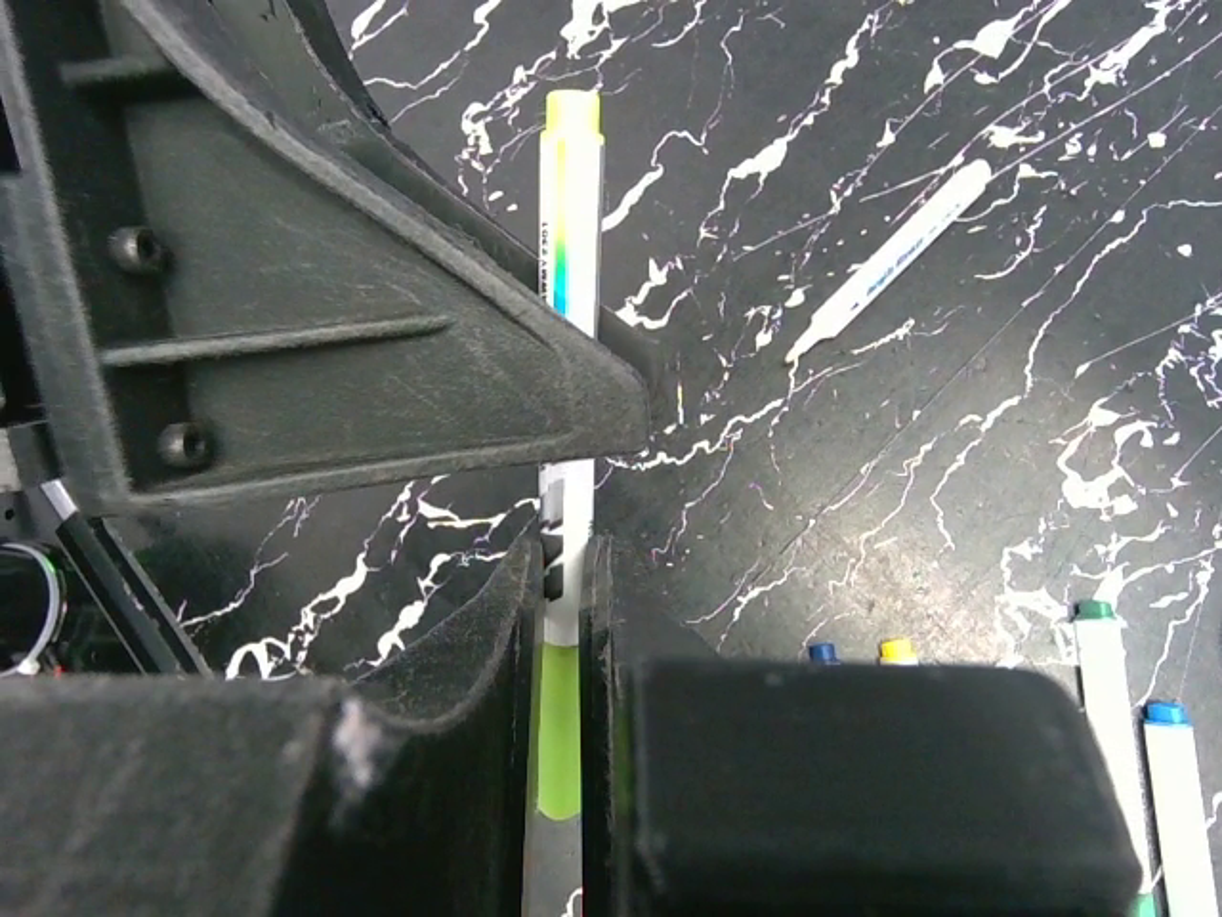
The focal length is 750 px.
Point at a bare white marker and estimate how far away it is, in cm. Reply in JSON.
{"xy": [896, 258], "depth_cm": 30.9}
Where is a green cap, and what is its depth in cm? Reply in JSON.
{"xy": [556, 726], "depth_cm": 15.2}
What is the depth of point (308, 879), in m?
0.036
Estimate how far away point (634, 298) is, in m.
0.335
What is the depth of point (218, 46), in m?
0.105
